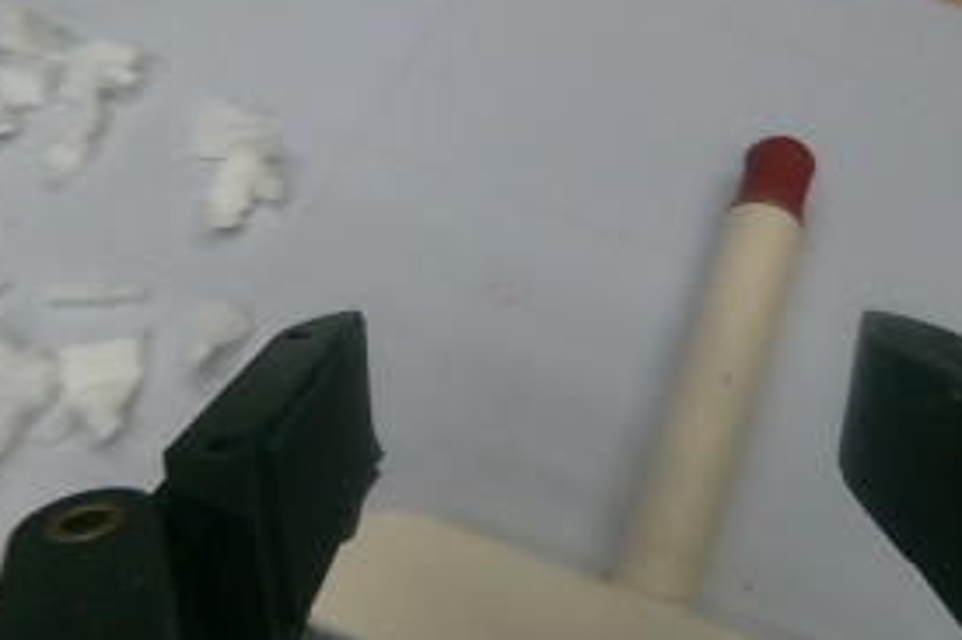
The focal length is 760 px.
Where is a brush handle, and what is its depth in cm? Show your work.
Location: (722, 372)
Edges: (684, 357), (761, 380)
Size in the image = sqrt((761 - 684)**2 + (380 - 357)**2) = 80 px
Real size ~ 2.2 cm
Depth = focal length * real size / size in the image = 760 * 2.2 / 80 = 20.9 cm
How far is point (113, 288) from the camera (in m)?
0.22
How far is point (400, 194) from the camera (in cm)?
23.7
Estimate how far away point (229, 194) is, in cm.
23.2
